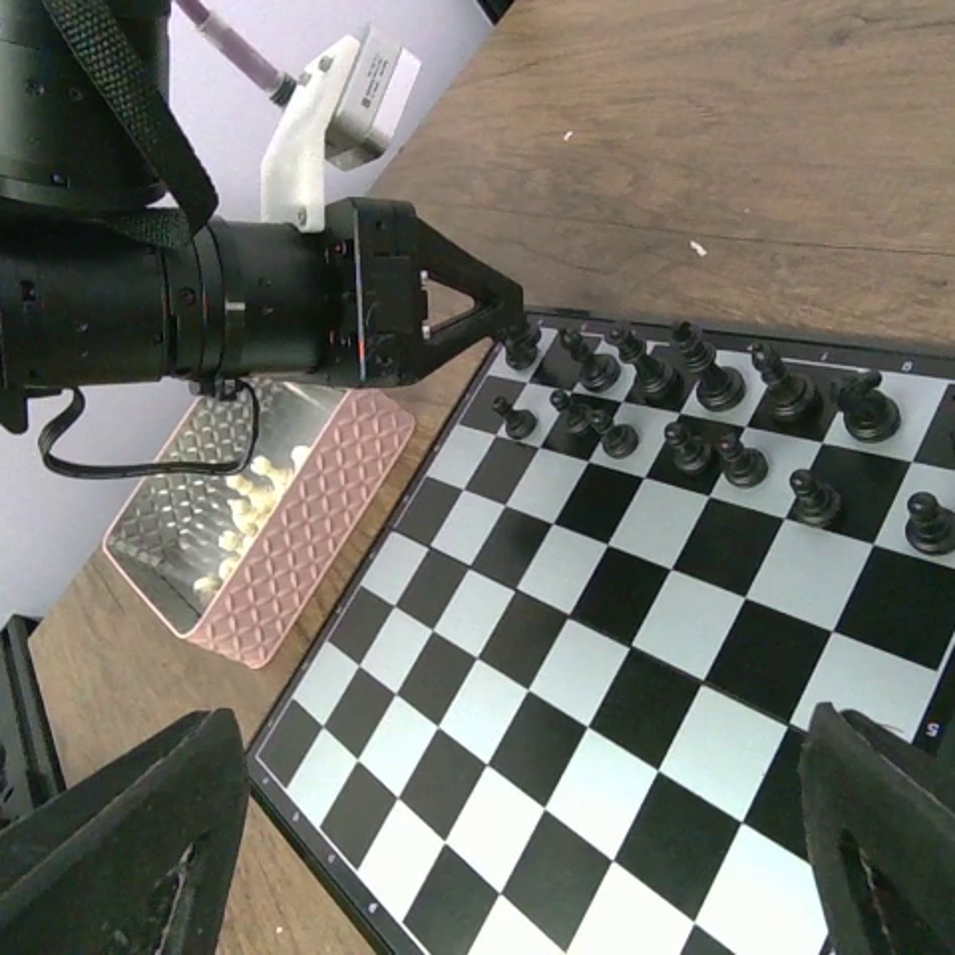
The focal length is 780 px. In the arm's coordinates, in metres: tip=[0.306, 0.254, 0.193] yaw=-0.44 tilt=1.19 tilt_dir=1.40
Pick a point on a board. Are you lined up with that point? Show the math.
Board: at (528, 747)
Where the gripper would land if lowered vertically: (865, 932)
Gap right in the image ≈ -0.104 m
Gap up in the image ≈ 0.067 m
Image right, in the arm's axes = (cos(yaw), sin(yaw)) = (cos(-0.44), sin(-0.44)) = (0.905, -0.426)
Image up, in the arm's axes = (-sin(yaw), cos(yaw)) = (0.426, 0.905)
Move = gap right × image right + gap up × image up = -0.104 × (0.905, -0.426) + 0.067 × (0.426, 0.905) = (-0.066, 0.105) m
Target = tip + move = (0.306, 0.254) + (-0.066, 0.105) = (0.240, 0.359) m
Length of the move = √((-0.066)² + 0.105²) = 0.124 m
Lined up (within 0.02 m)? 0.124 ≥ 0.02, so no
